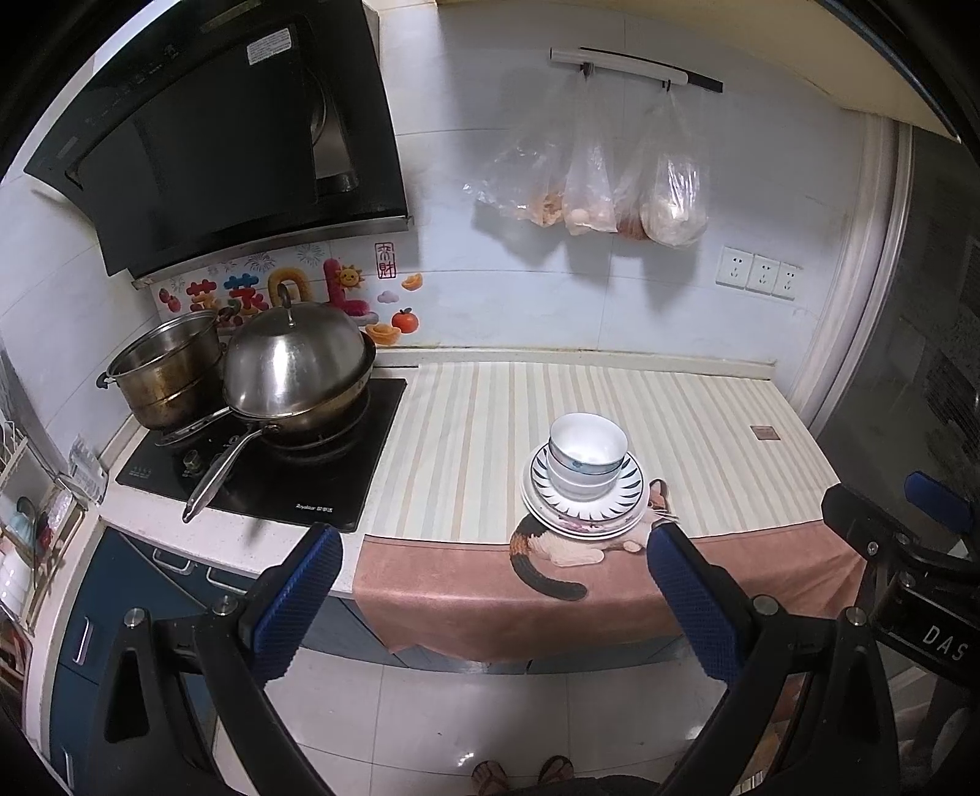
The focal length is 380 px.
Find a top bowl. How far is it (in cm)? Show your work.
Location: (587, 443)
Edge pixels: (549, 436), (626, 451)
Apparent size = √((626 − 549)² + (451 − 436)²) = 78 px
Real size ≈ 11.1 cm
Depth = focal length × real size ÷ apparent size = 380 × 11.1 ÷ 78 = 54.1 cm
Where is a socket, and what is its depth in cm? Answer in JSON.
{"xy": [733, 269], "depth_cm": 67.9}
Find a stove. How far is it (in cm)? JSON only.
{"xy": [301, 490], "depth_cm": 57.1}
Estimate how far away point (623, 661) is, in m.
0.845
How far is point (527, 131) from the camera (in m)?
0.491
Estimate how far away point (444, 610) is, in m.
0.458
